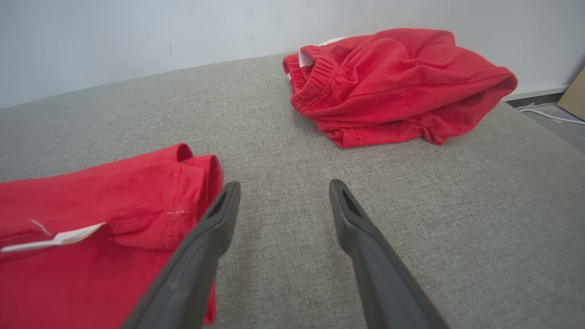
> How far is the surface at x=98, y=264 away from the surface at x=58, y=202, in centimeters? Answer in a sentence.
A straight line from the surface at x=98, y=264 to the surface at x=58, y=202 would be 4.1 centimetres long.
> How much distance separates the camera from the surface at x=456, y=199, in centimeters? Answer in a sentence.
The distance between the camera and the surface at x=456, y=199 comes out to 14.5 centimetres.
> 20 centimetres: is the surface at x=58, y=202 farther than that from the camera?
No
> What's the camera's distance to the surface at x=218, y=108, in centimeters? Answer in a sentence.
The camera depth at the surface at x=218, y=108 is 22.7 centimetres.
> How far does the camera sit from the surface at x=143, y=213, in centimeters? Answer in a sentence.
The surface at x=143, y=213 has a depth from the camera of 11.8 centimetres.
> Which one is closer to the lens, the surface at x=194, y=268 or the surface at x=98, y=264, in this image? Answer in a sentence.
Of the surface at x=194, y=268 and the surface at x=98, y=264, the lower depth value goes to the surface at x=194, y=268.
